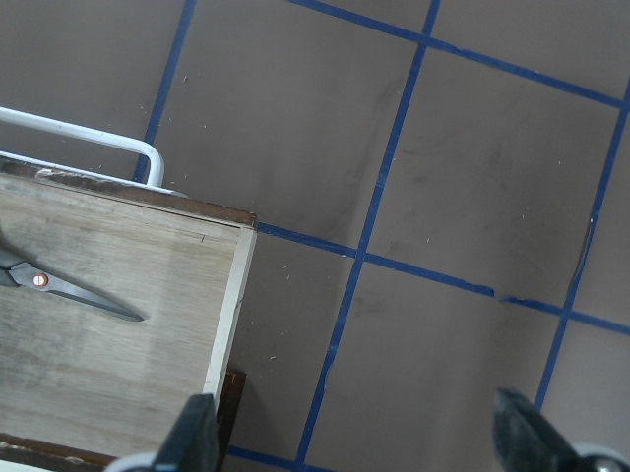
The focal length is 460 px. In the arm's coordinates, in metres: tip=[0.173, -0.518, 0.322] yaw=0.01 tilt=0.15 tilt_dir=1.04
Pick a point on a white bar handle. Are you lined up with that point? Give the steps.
White bar handle: pixel (21, 118)
Spot straight below the gripper: (307, 300)
Error right in the image ≈ -0.205 m
Error up in the image ≈ 0.150 m
Image right, in the arm's axes = (cos(yaw), sin(yaw)) = (cos(0.01), sin(0.01)) = (1.000, 0.010)
Image up, in the arm's axes = (-sin(yaw), cos(yaw)) = (-0.010, 1.000)
Move = error right × image right + error up × image up = -0.205 × (1.000, 0.010) + 0.150 × (-0.010, 1.000) = (-0.206, 0.148) m
New position = tip + move = (0.173, -0.518) + (-0.206, 0.148) = (-0.033, -0.370) m
Length of the move = √((-0.206)² + 0.148²) = 0.254 m
Lined up (within 0.02 m)? 0.254 ≥ 0.02, so no
